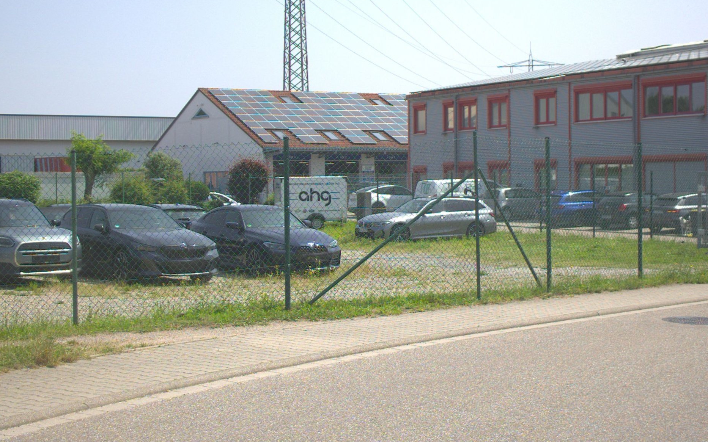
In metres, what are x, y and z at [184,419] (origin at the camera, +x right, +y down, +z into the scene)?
(-1.11, 1.29, 8.47)

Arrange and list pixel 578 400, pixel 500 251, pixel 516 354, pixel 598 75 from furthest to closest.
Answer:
pixel 598 75
pixel 500 251
pixel 516 354
pixel 578 400

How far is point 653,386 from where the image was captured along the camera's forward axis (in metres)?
10.2

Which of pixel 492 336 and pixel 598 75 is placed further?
pixel 598 75

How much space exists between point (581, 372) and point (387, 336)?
8.01 ft

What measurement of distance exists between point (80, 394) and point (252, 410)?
4.24 ft

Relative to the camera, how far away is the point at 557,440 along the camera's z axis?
317 inches

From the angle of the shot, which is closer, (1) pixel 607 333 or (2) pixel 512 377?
(2) pixel 512 377

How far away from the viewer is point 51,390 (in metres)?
9.27

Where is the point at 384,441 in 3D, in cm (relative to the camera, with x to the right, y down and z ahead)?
(18, 133, 790)

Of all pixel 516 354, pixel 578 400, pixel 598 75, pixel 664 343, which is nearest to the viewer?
pixel 578 400

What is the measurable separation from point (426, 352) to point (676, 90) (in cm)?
4526

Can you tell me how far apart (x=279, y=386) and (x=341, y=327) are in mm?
3506

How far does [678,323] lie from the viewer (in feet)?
48.3

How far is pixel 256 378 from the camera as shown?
10303mm

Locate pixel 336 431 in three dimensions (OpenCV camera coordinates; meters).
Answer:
(-0.11, 1.32, 8.17)

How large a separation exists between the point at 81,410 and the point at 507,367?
4030 mm

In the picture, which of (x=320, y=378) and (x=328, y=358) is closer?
(x=320, y=378)

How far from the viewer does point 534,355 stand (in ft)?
39.2

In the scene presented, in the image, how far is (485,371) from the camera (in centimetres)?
1079

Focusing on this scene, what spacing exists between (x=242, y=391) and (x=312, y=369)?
112 cm

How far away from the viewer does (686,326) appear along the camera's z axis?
47.1ft

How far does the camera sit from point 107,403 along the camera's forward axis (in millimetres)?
8858
